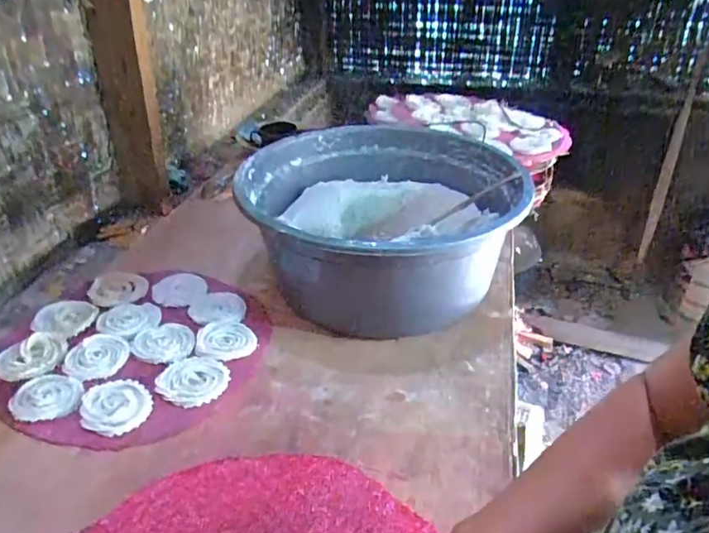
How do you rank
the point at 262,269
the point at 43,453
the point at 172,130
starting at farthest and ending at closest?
the point at 172,130 → the point at 262,269 → the point at 43,453

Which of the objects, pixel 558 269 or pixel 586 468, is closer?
pixel 586 468

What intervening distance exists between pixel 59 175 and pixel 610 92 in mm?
1992

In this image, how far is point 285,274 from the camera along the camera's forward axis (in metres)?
0.816

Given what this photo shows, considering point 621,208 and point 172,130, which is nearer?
point 172,130

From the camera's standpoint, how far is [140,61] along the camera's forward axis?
3.674ft

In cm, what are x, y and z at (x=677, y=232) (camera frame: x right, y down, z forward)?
(137.0, -14.4, 222.0)

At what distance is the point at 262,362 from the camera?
68.3cm

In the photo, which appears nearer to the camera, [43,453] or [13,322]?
[43,453]

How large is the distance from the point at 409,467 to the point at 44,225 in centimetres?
81.4

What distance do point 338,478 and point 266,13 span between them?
1498 mm

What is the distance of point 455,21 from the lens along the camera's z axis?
6.784 ft

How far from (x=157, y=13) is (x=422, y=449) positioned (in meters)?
1.039

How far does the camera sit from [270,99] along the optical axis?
1.938 m

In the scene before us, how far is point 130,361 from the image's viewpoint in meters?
0.678

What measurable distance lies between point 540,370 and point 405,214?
4.430 ft

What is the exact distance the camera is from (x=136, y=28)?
1.072 m

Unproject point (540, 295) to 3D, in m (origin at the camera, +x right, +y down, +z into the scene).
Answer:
(0.824, 0.128, 2.324)

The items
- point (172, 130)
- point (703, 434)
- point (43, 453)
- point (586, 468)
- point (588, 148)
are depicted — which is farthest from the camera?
point (588, 148)

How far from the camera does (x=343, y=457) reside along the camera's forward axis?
0.562 meters

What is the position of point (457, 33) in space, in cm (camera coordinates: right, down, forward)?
(40.4, -90.0, 210.3)

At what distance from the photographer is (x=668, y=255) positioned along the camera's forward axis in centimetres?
224.8

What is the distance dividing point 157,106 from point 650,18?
6.644ft
